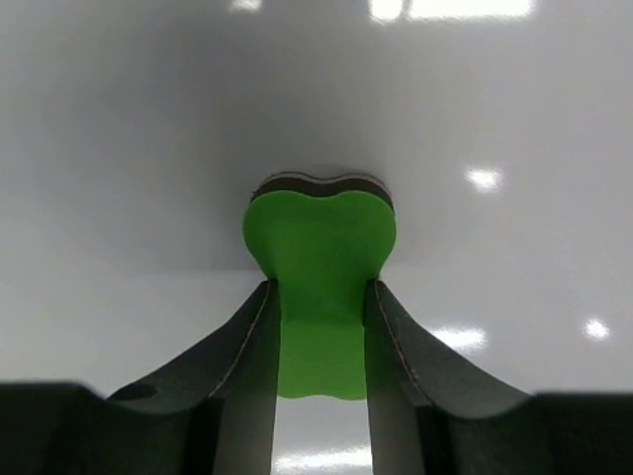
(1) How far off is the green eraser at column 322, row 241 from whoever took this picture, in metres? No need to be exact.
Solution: 0.14 m.
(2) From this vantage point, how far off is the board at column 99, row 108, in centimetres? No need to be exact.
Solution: 14 cm.
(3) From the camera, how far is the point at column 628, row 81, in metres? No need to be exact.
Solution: 0.15 m.
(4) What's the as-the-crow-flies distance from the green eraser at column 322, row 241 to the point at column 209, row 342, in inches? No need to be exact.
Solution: 2 in.
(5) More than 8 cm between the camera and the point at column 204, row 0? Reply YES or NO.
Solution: YES.
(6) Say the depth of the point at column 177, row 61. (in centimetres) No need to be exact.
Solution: 14 cm.
